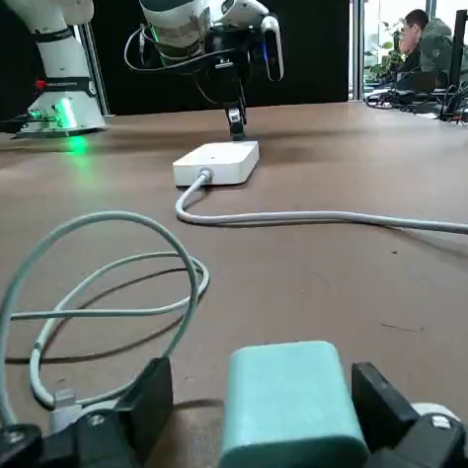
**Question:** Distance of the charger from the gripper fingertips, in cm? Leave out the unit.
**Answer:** 4.7

